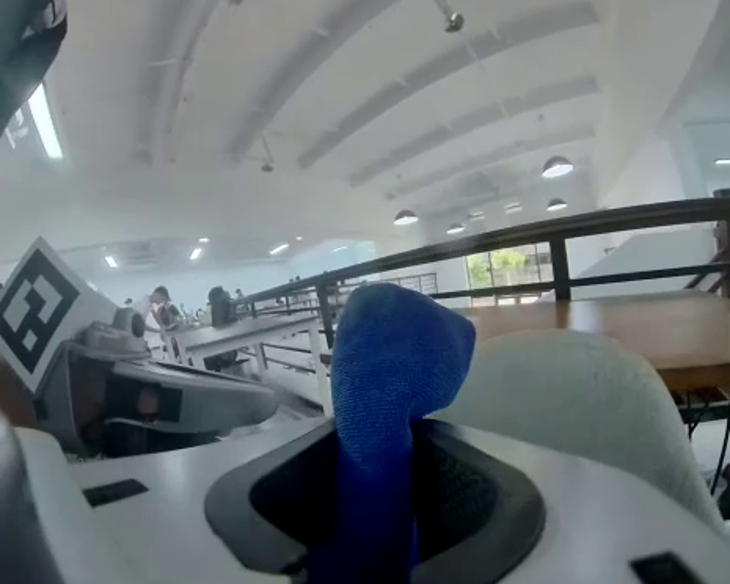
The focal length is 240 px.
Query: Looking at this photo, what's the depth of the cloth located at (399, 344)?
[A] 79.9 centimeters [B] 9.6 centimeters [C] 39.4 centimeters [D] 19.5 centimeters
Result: B
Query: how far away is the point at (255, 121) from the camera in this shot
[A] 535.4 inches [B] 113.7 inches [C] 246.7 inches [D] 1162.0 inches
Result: B
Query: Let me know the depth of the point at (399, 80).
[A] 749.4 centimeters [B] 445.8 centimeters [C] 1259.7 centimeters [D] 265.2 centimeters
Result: D
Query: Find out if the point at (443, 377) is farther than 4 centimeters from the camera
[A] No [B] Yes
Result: B
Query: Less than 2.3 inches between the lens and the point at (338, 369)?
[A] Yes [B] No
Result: B
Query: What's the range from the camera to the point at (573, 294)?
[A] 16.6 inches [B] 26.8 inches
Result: B
